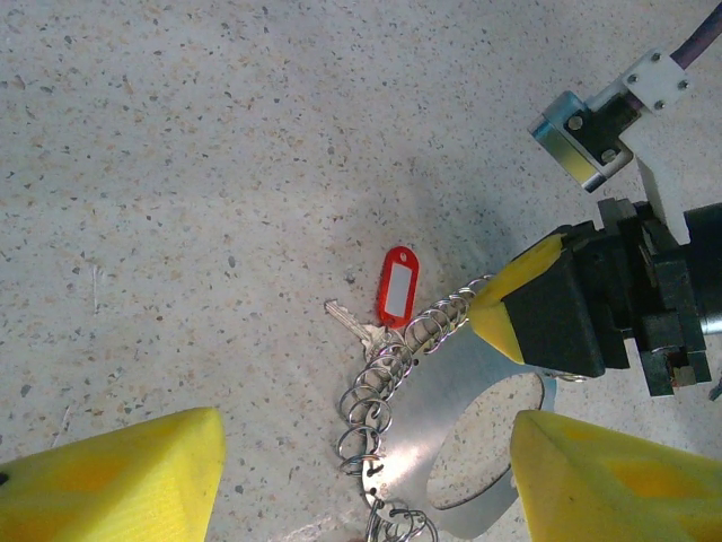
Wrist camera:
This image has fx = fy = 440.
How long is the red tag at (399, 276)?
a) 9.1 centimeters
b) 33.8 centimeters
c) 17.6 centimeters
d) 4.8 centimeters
d
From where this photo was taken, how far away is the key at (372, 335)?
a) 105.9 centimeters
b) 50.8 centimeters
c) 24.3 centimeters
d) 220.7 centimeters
c
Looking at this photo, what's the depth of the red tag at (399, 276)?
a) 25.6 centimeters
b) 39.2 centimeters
a
